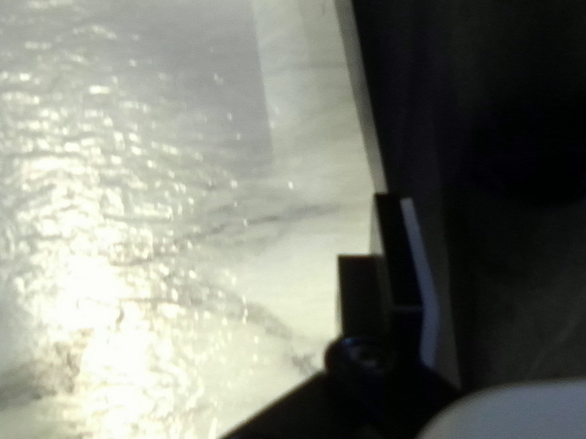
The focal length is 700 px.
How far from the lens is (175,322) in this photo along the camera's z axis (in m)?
0.191

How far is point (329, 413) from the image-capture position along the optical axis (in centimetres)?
10.5

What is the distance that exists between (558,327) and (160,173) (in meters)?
0.114

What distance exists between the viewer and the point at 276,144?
0.583 feet

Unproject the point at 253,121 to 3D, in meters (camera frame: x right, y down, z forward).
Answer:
(-0.010, -0.024, 0.175)

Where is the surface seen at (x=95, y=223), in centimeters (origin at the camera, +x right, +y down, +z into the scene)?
(-4.9, 0.1, 18.0)

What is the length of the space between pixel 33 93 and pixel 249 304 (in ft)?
0.243

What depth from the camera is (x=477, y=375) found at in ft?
0.655

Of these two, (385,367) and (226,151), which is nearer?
(385,367)

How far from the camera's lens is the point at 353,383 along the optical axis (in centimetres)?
10.3

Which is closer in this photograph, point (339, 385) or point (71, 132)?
point (339, 385)

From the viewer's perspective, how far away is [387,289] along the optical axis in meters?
0.119

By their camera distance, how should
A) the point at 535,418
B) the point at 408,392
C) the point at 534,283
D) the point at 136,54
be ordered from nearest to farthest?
1. the point at 535,418
2. the point at 408,392
3. the point at 136,54
4. the point at 534,283

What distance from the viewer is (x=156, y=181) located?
0.178 meters

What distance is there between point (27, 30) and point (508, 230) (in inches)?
4.93

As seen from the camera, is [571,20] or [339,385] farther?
[571,20]

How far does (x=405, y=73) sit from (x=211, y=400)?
0.335 ft

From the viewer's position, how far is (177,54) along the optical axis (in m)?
0.169

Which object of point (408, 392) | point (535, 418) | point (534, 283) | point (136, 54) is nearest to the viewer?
point (535, 418)

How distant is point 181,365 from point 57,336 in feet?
0.109

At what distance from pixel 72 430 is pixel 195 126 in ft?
0.302

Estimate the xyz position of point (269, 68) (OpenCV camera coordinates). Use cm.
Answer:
(-0.5, -3.6, 17.2)

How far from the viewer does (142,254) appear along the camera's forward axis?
0.184 meters
